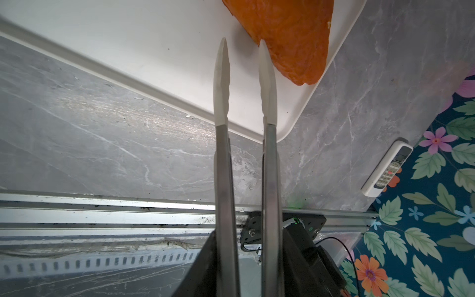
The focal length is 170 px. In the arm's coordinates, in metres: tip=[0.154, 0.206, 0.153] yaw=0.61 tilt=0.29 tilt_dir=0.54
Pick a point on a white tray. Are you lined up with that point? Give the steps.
White tray: pixel (147, 44)
Where the gripper would land: (214, 131)
Error right in the picture ≈ -0.054 m
Error up in the picture ≈ 0.092 m
Picture right, in the arm's axes = (cos(yaw), sin(yaw)) = (cos(0.61), sin(0.61)) = (0.820, 0.573)
Picture up, in the arm's axes = (-sin(yaw), cos(yaw)) = (-0.573, 0.820)
Move = error right × picture right + error up × picture up = -0.054 × (0.820, 0.573) + 0.092 × (-0.573, 0.820) = (-0.097, 0.044) m
New position = tip + move = (0.154, 0.206) + (-0.097, 0.044) = (0.057, 0.250) m
Distance to move = √((-0.097)² + 0.044²) = 0.107 m
Lined up (within 0.02 m)? 0.107 ≥ 0.02, so no
